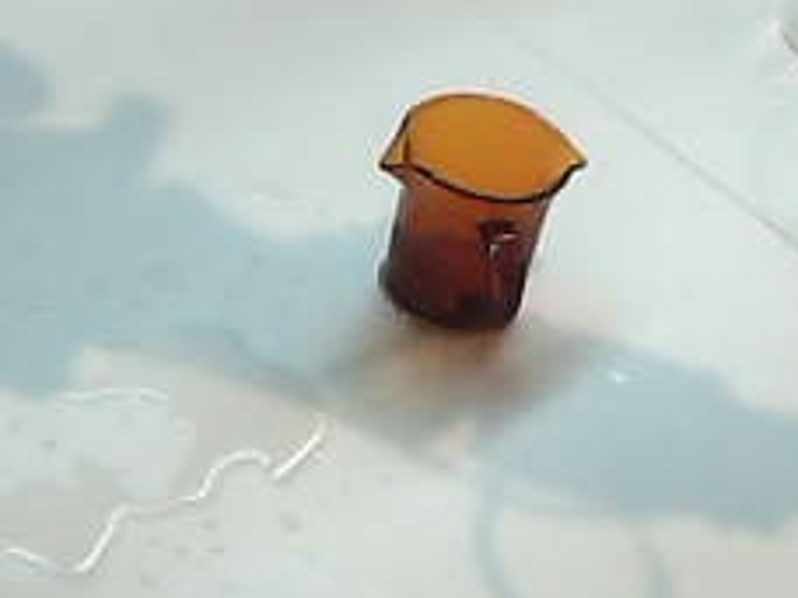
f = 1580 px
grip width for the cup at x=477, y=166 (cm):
5.2
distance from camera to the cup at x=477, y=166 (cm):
53.1
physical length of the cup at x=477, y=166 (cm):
7.9
